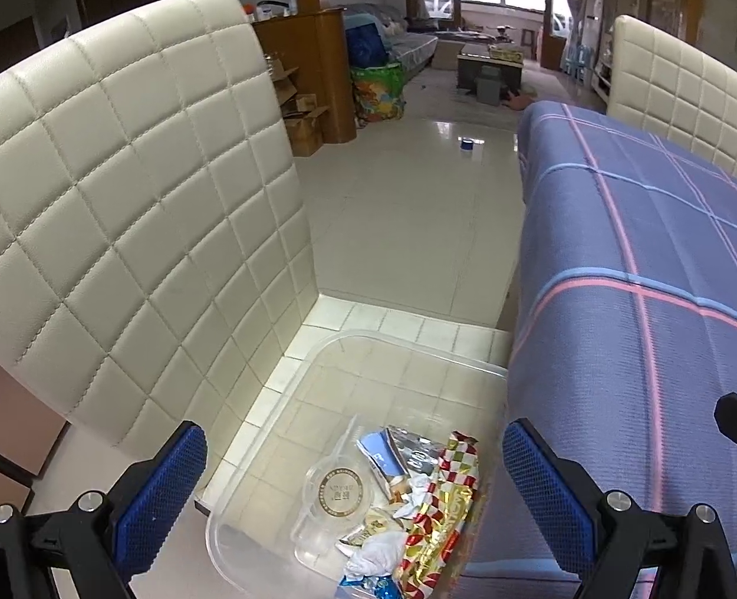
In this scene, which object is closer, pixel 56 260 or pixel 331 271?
pixel 56 260

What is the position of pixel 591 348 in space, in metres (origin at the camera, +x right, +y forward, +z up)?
(0.118, 0.164, -0.024)

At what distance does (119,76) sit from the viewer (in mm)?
204

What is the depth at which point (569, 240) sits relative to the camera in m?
0.229

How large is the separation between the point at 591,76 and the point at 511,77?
7.186 ft

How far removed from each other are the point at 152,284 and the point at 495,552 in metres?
0.324

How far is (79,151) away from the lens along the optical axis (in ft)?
0.629

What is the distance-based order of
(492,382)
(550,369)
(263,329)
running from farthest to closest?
(263,329), (492,382), (550,369)

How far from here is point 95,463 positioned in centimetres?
83.1

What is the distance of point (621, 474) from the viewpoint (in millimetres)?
115

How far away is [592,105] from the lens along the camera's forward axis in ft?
9.869

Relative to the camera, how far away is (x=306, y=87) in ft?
6.188

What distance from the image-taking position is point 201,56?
266mm

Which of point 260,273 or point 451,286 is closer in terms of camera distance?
point 260,273

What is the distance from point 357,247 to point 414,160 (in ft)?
2.674

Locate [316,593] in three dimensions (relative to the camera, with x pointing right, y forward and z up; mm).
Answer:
(-54, 301, -321)

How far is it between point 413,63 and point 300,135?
1996 mm

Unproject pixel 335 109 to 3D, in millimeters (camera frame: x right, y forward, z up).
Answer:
(-185, 1978, 1150)

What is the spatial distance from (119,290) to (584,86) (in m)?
5.440

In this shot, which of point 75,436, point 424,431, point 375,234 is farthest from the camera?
point 375,234

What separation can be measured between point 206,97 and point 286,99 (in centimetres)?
184.7

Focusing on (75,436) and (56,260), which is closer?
(56,260)

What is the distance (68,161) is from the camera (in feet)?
0.605
